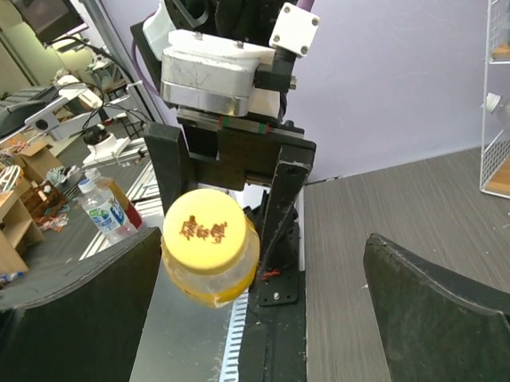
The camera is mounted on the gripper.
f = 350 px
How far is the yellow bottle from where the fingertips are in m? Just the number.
0.033
